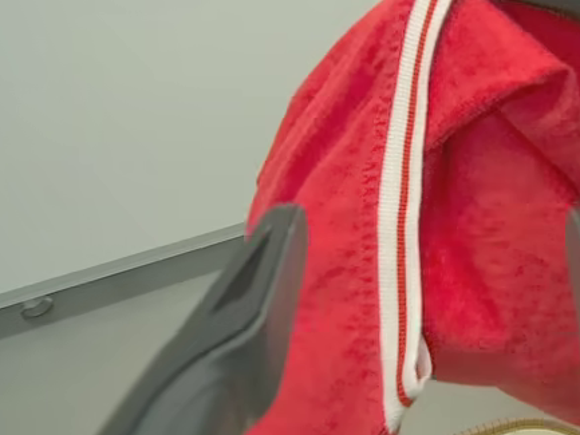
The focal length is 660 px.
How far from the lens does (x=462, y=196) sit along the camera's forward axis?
16.3cm

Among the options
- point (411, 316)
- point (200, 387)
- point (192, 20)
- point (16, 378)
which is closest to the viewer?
point (200, 387)

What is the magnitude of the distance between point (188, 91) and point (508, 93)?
2.250 ft

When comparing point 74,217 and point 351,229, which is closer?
point 351,229

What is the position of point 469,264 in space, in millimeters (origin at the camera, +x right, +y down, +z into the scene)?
(47, 12, 164)

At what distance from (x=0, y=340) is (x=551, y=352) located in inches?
34.46

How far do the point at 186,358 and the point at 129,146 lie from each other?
758 millimetres

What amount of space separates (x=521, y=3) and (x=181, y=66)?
666 millimetres

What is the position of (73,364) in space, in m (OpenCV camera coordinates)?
(-0.256, 0.177, 0.861)

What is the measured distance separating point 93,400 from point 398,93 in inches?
28.93

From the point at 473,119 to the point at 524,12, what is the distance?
0.030m

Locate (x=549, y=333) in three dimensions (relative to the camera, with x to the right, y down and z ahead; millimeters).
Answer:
(66, 30, 158)

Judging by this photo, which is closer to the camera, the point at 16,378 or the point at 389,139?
the point at 389,139

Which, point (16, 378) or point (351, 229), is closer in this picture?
point (351, 229)

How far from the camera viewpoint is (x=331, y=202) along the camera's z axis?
0.168 meters

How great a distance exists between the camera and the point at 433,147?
154 millimetres

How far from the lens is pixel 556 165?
15.3 cm

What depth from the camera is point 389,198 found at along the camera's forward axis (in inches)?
5.91

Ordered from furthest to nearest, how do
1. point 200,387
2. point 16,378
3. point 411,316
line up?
point 16,378
point 411,316
point 200,387

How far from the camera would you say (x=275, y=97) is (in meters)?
0.832

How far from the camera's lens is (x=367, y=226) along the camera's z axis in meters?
0.155

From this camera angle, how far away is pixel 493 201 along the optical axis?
0.161m

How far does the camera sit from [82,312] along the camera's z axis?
0.936 metres
